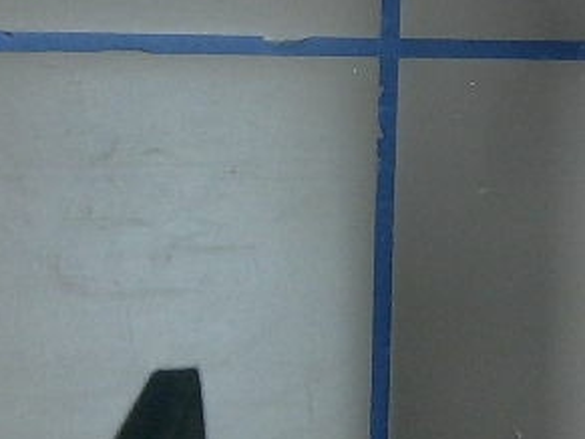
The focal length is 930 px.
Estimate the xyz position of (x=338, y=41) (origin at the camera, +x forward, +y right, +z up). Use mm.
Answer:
(469, 23, 90)

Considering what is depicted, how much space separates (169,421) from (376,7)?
1.214ft

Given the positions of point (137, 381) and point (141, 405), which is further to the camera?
point (137, 381)

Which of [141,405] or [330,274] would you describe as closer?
[141,405]

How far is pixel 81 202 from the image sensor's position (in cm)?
49.0

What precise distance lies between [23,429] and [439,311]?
22.3cm

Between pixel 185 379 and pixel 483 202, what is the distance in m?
0.360

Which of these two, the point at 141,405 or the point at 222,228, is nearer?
the point at 141,405

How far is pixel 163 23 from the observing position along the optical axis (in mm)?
473

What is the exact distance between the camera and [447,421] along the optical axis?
19.58 inches

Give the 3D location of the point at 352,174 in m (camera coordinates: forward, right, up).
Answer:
(0.481, 0.031, 0.023)

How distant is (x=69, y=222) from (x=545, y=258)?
0.247 metres

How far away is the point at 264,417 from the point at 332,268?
3.41 inches

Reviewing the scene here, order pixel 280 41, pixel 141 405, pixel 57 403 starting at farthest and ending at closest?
1. pixel 57 403
2. pixel 280 41
3. pixel 141 405

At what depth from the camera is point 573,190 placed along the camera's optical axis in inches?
18.82

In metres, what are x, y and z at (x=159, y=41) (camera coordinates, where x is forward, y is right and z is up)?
(0.473, -0.066, 0.089)

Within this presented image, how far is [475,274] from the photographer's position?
19.13 inches

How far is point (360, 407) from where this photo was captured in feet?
1.634

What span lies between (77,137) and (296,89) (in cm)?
11.3

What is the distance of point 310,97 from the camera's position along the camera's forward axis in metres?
0.476

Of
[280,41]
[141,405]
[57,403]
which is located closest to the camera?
[141,405]

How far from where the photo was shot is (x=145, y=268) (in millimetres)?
493

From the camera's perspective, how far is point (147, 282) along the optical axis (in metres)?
0.494
